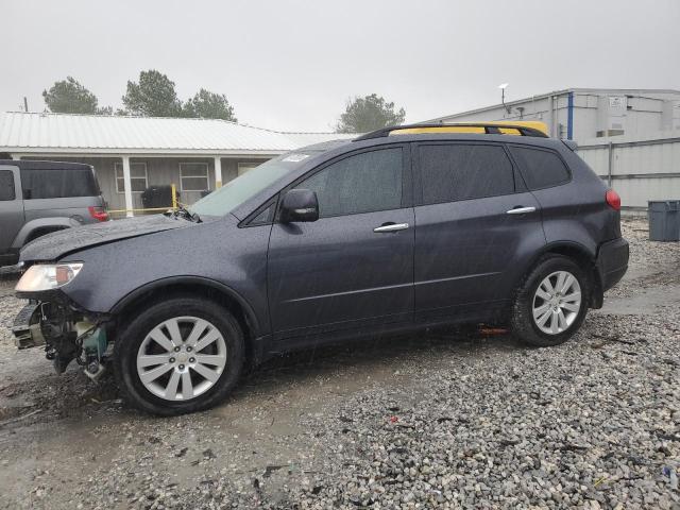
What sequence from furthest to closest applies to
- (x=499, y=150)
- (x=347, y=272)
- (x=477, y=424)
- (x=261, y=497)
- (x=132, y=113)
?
(x=132, y=113), (x=499, y=150), (x=347, y=272), (x=477, y=424), (x=261, y=497)

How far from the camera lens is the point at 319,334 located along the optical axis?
138 inches

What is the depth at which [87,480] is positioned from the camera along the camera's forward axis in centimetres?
252

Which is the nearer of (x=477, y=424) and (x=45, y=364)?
(x=477, y=424)

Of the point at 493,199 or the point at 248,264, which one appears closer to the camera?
the point at 248,264

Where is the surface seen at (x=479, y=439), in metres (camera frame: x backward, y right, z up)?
(-2.77, 0.76, -1.01)

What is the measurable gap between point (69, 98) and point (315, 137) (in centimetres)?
4096

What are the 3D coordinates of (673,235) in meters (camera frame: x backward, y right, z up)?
(-10.51, 6.91, 0.41)

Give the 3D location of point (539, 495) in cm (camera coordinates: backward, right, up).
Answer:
(-229, 90, -109)

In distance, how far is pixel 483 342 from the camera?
446cm

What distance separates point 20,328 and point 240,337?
1.38 meters

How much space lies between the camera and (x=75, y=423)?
315 cm

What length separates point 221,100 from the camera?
183 ft

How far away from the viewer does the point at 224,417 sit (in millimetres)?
3168

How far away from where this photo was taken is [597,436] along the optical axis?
9.06ft

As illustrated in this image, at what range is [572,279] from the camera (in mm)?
4207

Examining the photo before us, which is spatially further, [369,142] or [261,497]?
[369,142]

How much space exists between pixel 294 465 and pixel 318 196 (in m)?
1.77

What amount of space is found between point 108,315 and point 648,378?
11.7 ft

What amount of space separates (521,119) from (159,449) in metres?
19.5

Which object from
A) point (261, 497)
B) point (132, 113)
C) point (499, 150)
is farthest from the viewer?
point (132, 113)

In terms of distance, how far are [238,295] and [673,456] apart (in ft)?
8.32

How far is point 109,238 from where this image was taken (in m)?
3.15
